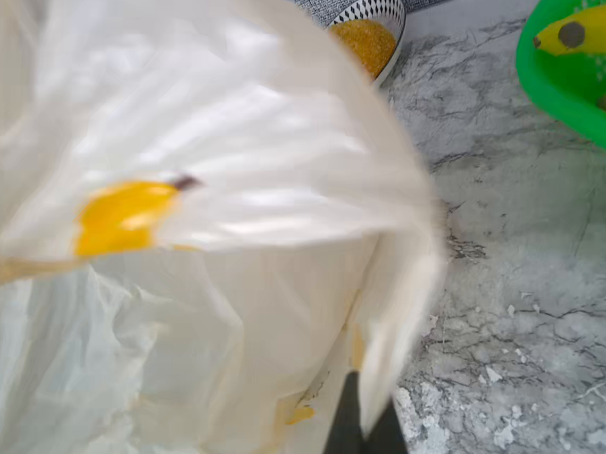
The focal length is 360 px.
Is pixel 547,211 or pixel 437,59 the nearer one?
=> pixel 547,211
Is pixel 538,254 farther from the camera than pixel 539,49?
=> yes
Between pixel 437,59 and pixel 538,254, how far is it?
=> 0.278 m
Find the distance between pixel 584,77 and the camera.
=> 0.218 m
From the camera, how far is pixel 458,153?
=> 0.355 m
